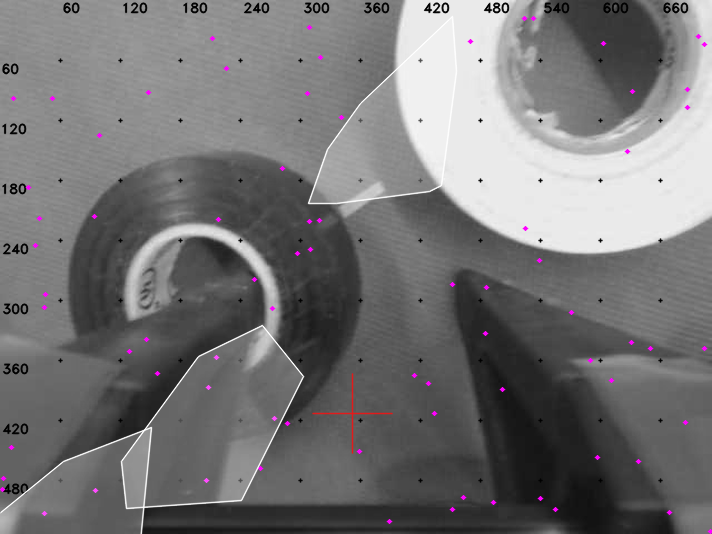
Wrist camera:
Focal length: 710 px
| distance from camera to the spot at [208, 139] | 17.1 cm |
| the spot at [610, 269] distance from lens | 15.7 cm |
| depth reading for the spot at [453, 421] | 17.2 cm |
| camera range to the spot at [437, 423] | 17.3 cm |
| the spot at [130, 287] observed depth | 16.3 cm |
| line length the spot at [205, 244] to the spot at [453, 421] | 7.5 cm |
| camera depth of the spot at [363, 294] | 17.0 cm |
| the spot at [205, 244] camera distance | 17.6 cm |
